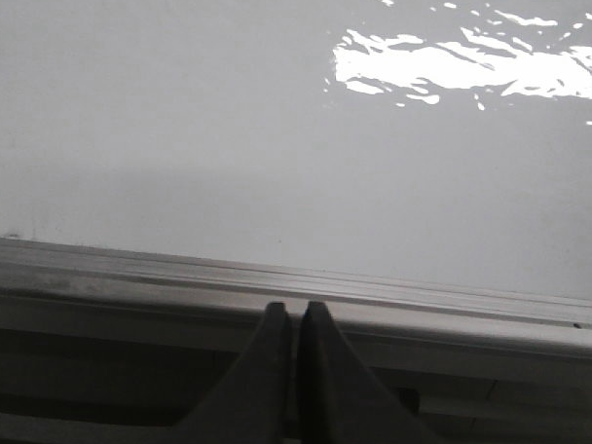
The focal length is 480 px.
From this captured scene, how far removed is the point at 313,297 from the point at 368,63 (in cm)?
9.8

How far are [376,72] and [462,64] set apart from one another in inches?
1.42

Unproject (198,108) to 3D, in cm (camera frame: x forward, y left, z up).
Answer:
(19.4, 4.0, 4.6)

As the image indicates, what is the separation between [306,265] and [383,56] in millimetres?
91

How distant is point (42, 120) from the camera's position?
0.193 meters

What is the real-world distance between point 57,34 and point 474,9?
0.173m

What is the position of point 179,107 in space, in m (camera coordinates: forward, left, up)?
(0.194, 0.047, 0.047)

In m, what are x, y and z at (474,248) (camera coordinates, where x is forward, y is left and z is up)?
(0.189, -0.070, -0.010)

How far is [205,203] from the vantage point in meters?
0.190

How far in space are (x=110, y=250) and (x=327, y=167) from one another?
3.58 inches

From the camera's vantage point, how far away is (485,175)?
0.629 ft

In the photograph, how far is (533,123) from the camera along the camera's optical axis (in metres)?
0.194

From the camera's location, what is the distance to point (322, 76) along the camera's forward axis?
0.641 feet

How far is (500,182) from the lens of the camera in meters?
0.191

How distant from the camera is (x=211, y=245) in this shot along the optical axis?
188 mm

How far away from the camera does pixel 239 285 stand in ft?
0.600

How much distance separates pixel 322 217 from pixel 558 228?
0.092 meters

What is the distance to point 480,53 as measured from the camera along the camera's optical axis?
19.7cm
